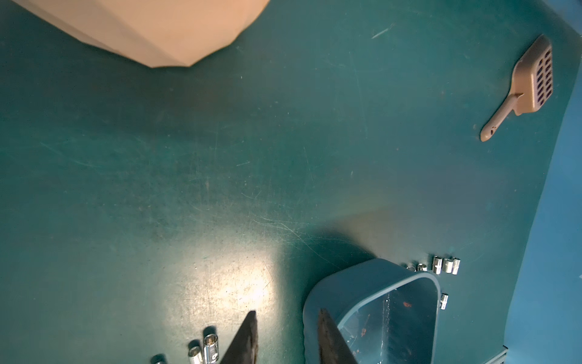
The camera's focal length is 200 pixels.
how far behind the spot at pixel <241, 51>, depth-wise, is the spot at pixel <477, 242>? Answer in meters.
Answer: about 0.225 metres
